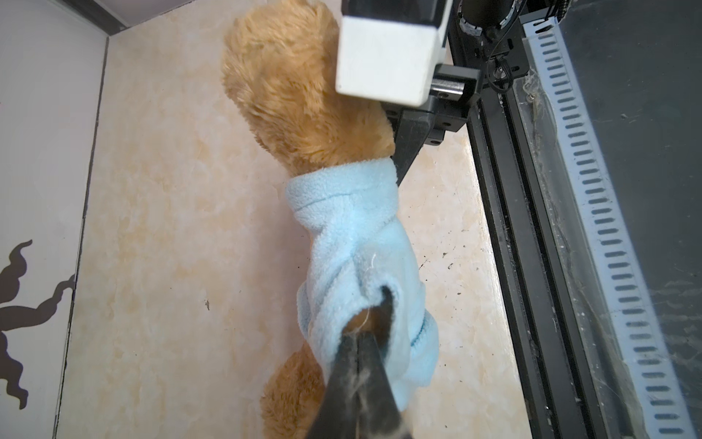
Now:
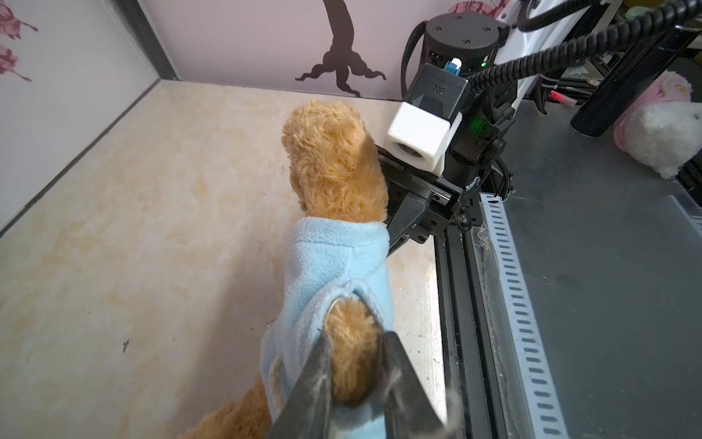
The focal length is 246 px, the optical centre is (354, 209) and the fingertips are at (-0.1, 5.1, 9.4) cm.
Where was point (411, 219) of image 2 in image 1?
[417, 140]
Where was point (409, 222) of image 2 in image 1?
[416, 143]
